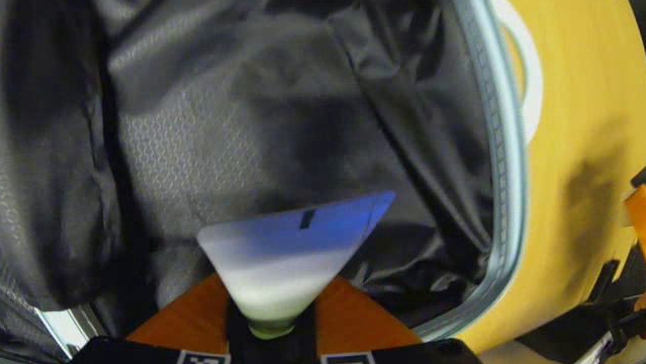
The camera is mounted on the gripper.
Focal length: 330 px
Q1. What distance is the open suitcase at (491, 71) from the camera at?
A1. 14.3 centimetres

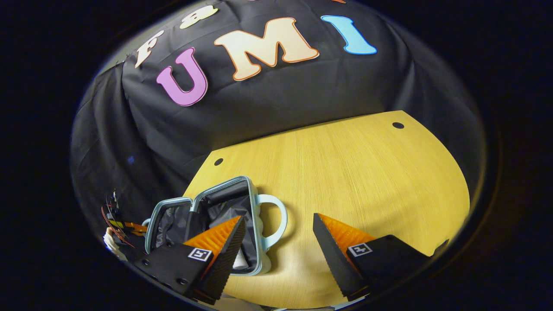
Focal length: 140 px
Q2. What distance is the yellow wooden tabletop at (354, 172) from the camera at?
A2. 36.2 centimetres

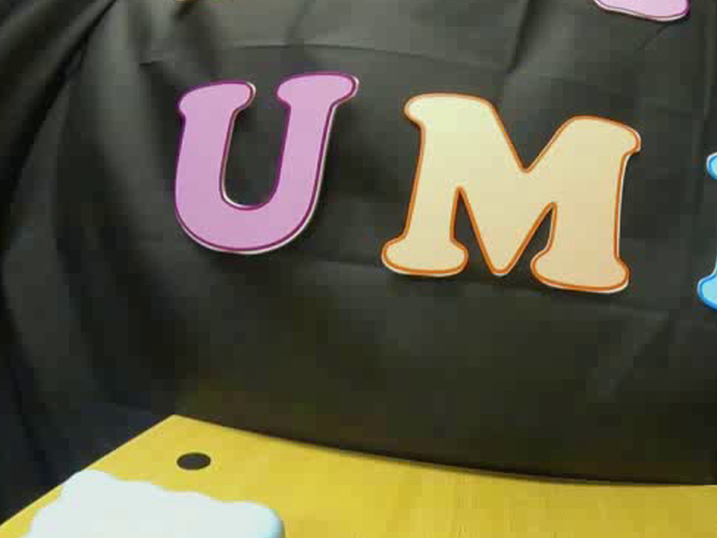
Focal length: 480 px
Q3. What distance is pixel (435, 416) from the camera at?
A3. 65.3 centimetres

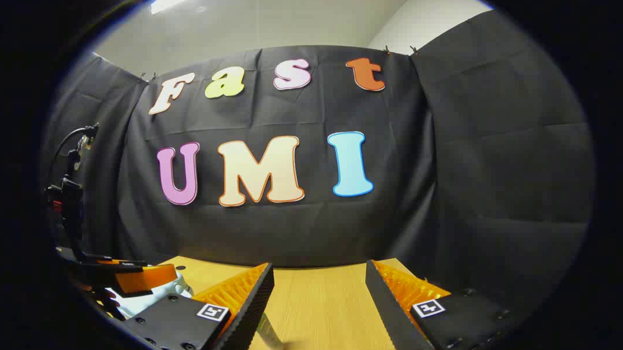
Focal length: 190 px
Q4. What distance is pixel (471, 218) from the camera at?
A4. 55.7 centimetres

